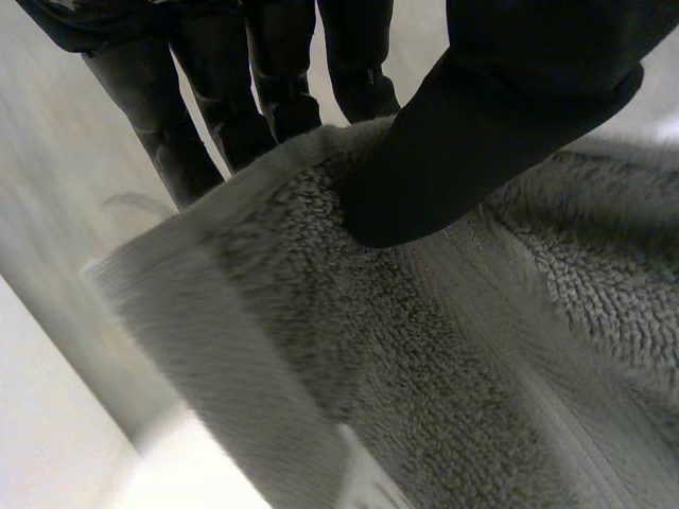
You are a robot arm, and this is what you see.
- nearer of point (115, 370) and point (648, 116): Point (115, 370).
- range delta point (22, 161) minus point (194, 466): 8.1 centimeters.
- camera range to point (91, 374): 57.5 centimeters.
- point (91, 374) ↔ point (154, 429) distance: 11.6 centimeters.
